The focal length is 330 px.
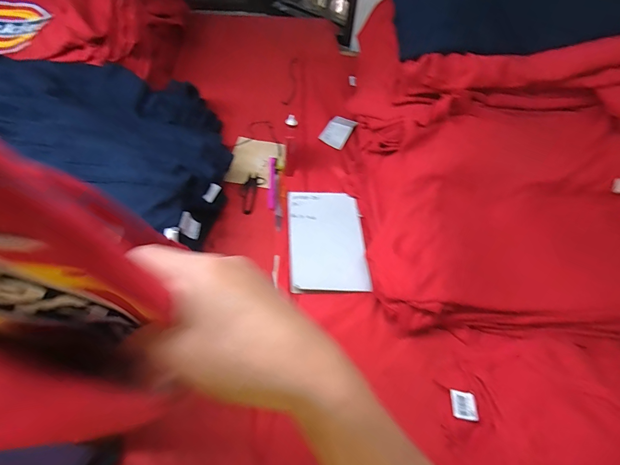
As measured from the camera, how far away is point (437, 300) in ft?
1.48

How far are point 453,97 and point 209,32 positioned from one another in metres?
0.70

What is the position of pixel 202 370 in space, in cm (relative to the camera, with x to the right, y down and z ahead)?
(-4.9, 6.3, 15.2)

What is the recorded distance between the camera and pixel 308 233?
579 mm

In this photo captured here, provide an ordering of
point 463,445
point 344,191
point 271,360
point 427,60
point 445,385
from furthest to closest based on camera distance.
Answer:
point 344,191 → point 427,60 → point 445,385 → point 463,445 → point 271,360

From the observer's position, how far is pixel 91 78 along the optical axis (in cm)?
60.4

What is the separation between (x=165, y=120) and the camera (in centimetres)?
58.1

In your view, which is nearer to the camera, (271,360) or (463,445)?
(271,360)

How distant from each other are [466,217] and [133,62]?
0.70 meters

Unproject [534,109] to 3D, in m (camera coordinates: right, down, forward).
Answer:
(0.392, -0.215, 0.580)

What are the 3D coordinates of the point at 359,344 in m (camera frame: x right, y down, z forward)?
(0.072, 0.163, 0.484)

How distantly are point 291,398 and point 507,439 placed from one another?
38.0cm

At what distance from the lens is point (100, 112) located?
1.655 feet

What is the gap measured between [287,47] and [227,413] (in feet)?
2.91

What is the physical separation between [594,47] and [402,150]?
30.6cm

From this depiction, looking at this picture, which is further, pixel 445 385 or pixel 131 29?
pixel 131 29

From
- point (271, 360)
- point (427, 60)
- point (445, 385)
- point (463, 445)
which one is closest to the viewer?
point (271, 360)

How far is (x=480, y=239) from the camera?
0.53m

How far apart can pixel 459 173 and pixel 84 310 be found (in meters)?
0.55

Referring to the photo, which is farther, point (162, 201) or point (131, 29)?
point (131, 29)

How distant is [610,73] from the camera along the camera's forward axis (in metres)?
0.51

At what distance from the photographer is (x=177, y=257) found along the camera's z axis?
0.18m

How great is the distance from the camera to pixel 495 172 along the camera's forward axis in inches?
22.47
